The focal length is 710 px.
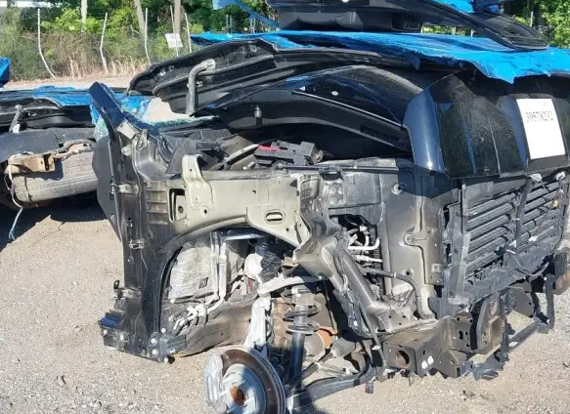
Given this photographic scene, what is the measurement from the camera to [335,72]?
3248mm

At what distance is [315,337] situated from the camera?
365cm

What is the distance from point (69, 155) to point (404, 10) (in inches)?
133

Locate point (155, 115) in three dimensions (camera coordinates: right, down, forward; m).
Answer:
(-1.21, -0.85, 6.61)

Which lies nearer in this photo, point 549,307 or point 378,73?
point 378,73

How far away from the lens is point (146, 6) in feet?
115

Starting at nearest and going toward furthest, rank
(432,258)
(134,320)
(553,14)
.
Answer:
(432,258), (134,320), (553,14)

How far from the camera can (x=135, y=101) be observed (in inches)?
218

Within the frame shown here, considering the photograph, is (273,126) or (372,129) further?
(273,126)

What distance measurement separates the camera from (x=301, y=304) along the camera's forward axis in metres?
3.54

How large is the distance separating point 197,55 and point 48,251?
323cm

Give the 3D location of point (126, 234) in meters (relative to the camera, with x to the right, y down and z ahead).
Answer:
(-0.84, 0.15, 3.77)

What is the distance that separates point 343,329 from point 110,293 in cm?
221

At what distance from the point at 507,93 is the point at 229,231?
151cm

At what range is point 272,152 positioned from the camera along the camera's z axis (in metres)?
3.70

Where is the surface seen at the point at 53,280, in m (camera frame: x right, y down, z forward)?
(-1.81, 0.58, 5.52)

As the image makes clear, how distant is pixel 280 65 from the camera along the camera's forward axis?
11.1ft

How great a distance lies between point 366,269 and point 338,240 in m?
0.26

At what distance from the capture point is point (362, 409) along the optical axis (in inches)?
145

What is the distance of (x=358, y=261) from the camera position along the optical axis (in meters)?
3.33

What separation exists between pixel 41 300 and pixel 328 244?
9.50 feet

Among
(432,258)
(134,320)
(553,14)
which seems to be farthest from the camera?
(553,14)
